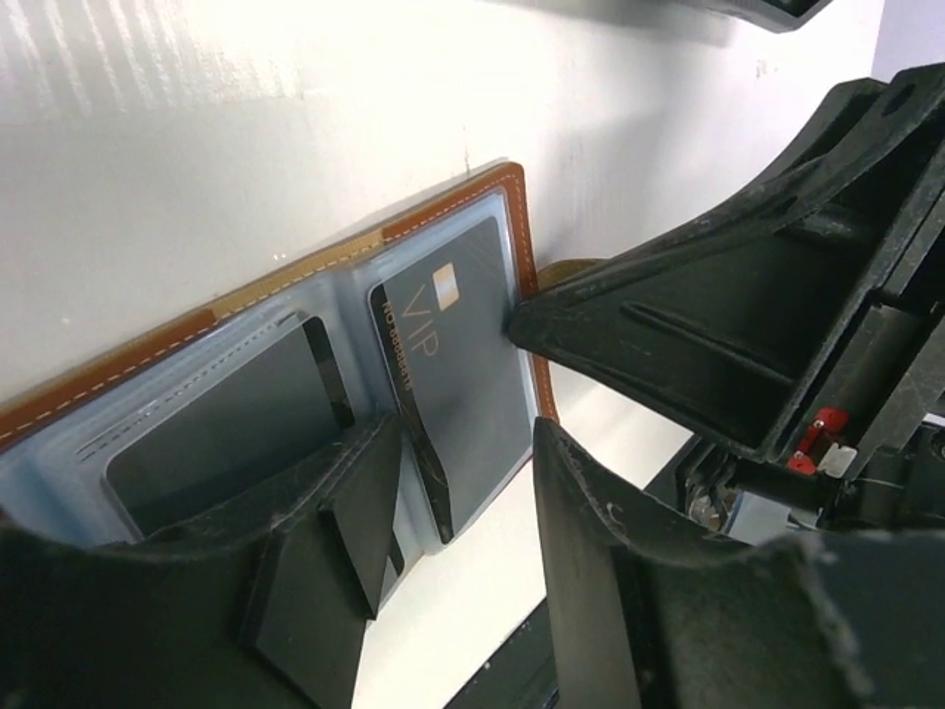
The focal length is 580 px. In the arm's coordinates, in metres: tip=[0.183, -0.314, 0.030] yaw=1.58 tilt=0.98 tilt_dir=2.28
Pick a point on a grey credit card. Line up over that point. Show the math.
Grey credit card: pixel (440, 310)
Where the gripper would land: (418, 406)
Error right in the image ≈ 0.009 m
Error up in the image ≈ 0.026 m
Image right, in the arm's axes = (cos(yaw), sin(yaw)) = (cos(1.58), sin(1.58)) = (-0.009, 1.000)
Image up, in the arm's axes = (-sin(yaw), cos(yaw)) = (-1.000, -0.009)
Move = error right × image right + error up × image up = 0.009 × (-0.009, 1.000) + 0.026 × (-1.000, -0.009) = (-0.026, 0.009) m
Target = tip + move = (0.183, -0.314) + (-0.026, 0.009) = (0.157, -0.305) m
Length of the move = √((-0.026)² + 0.009²) = 0.028 m
Lined up before moving (within 0.02 m)? 0.028 ≥ 0.02, so no
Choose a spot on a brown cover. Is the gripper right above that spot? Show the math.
Brown cover: pixel (34, 409)
Where the gripper would land: (418, 406)
Error right in the image ≈ -0.083 m
Error up in the image ≈ 0.025 m
Image right, in the arm's axes = (cos(yaw), sin(yaw)) = (cos(1.58), sin(1.58)) = (-0.009, 1.000)
Image up, in the arm's axes = (-sin(yaw), cos(yaw)) = (-1.000, -0.009)
Move = error right × image right + error up × image up = -0.083 × (-0.009, 1.000) + 0.025 × (-1.000, -0.009) = (-0.024, -0.083) m
Target = tip + move = (0.183, -0.314) + (-0.024, -0.083) = (0.159, -0.397) m
Length of the move = √((-0.024)² + (-0.083)²) = 0.086 m
Lined up (within 0.02 m)? 0.086 ≥ 0.02, so no
